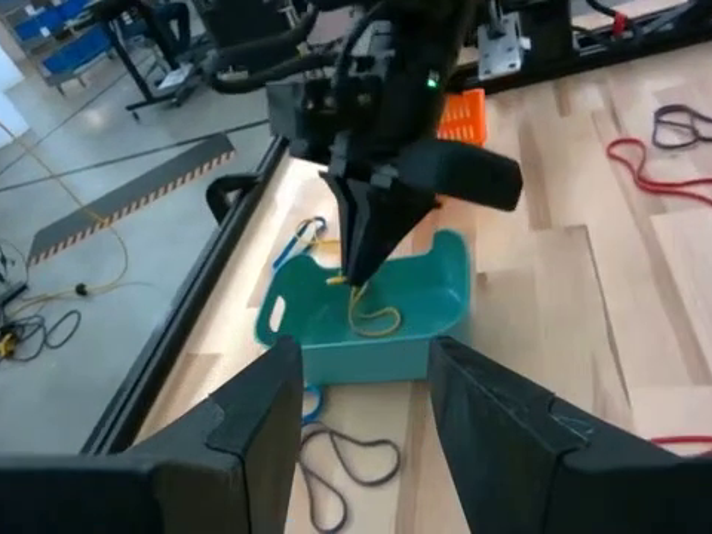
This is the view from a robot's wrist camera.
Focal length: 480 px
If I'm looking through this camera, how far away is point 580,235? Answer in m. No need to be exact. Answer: I'd estimate 0.40 metres.
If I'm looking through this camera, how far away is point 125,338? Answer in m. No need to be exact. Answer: I'd estimate 1.94 metres.
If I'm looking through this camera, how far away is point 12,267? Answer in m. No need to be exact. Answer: I'd estimate 2.85 metres.
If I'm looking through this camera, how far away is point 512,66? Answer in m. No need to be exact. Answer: I'd estimate 0.61 metres.
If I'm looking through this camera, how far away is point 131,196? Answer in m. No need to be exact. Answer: I'd estimate 3.08 metres.
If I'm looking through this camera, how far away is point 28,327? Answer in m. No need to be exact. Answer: I'd estimate 2.27 metres.
